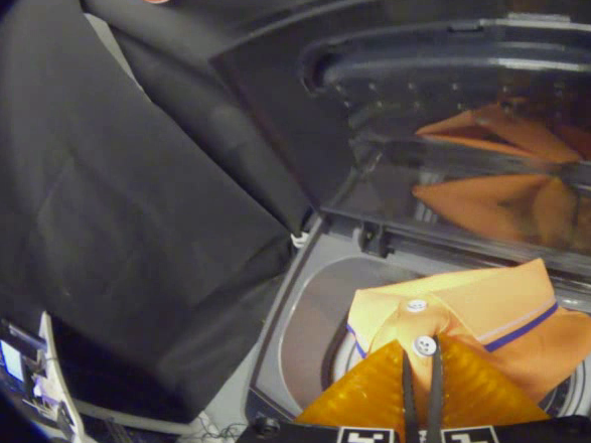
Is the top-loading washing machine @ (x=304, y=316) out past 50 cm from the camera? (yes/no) no
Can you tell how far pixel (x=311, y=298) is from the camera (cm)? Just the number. 29.3
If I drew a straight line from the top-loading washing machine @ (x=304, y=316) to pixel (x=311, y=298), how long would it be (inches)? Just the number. 0.8
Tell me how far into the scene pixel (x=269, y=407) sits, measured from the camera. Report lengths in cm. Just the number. 25.0
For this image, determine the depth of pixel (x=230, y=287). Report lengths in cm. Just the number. 118.8
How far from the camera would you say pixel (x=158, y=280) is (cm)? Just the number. 101.6
